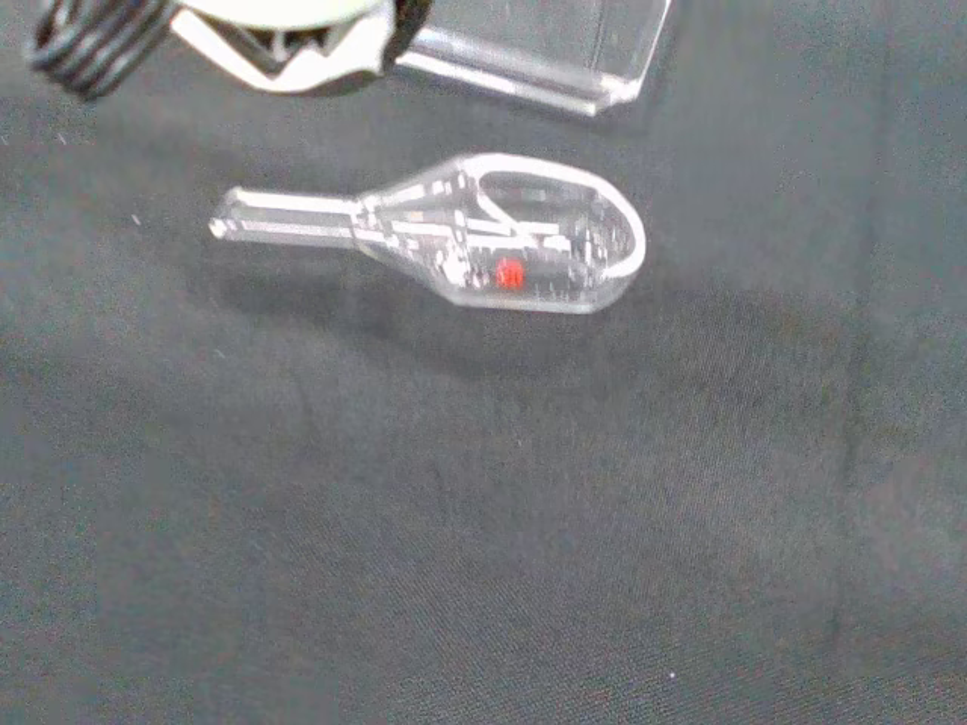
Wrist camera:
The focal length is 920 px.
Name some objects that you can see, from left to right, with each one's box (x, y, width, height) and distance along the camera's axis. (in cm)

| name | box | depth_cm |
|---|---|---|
| clear glass flask | [210, 154, 437, 159] | 22.7 |
| clear plastic tray | [397, 0, 274, 116] | 30.1 |

